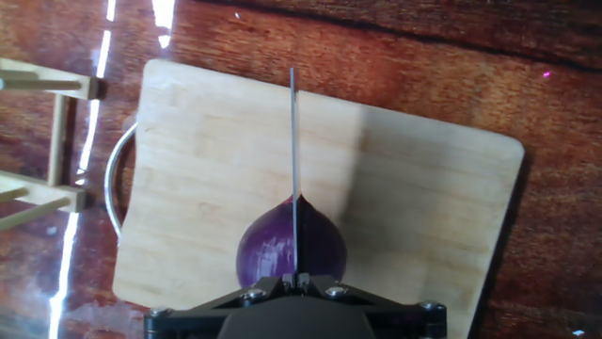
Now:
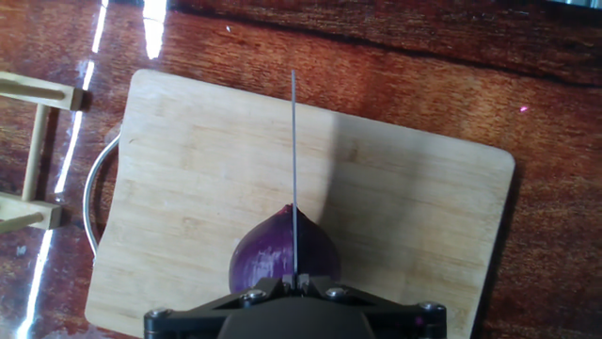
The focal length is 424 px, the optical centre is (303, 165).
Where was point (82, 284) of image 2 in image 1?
[109, 262]
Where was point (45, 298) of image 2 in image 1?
[76, 273]
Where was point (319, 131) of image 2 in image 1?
[329, 120]
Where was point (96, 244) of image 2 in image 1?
[120, 226]
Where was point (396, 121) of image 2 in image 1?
[405, 108]
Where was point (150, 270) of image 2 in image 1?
[171, 251]
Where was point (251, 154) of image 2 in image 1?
[262, 143]
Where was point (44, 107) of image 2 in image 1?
[63, 97]
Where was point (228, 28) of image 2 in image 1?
[236, 15]
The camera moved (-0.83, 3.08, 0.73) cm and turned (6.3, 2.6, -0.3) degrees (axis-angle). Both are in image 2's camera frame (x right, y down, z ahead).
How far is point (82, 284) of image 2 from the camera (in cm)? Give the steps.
In image 1: (109, 262)
Lens distortion: small
Without the rotation = (109, 262) rotated by (-6.3, -2.6, 0.3) degrees = (78, 314)
Parallax in y = 314 - 284 = 30 px
Pixels from centre = 314 - 165 = 149 px
Depth = (focal length * move down - pixels from centre * move ahead) / parallax = (424 * 3.08 - 149 * 0.73) / 30 = (1305.92 - 108.77) / 30 = 1197.15 / 30 = 39.9 cm
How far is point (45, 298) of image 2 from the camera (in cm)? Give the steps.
In image 1: (76, 273)
Lens distortion: small
Without the rotation = (76, 273) rotated by (-6.3, -2.6, 0.3) degrees = (41, 327)
Parallax in y = 327 - 298 = 29 px
Pixels from centre = 327 - 165 = 162 px
Depth = (focal length * move down - pixels from centre * move ahead) / parallax = (424 * 3.08 - 162 * 0.73) / 29 = (1305.92 - 118.26) / 29 = 1187.66 / 29 = 41.0 cm
